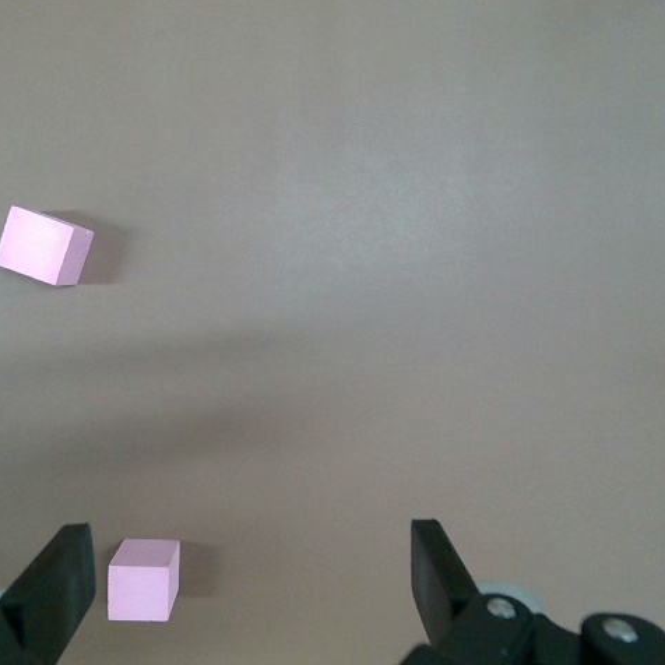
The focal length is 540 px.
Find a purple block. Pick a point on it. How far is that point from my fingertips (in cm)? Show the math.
Where the fingertips would meet: at (253, 528), depth ≈ 16.4 cm
Purple block: at (141, 580), depth ≈ 54.5 cm
Forward = object depth − fingertip depth = 54.5 − 16.4 = 38.1 cm
Right of the fingertips ≈ -13.9 cm
Down from the fingertips ≈ 19.3 cm
Total distance = √(forward² + right² + down²) = √(38.1² + (-13.9)² + 19.3²) = 44.9 cm
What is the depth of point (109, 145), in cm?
55.9
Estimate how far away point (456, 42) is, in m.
0.550
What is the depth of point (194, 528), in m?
0.604
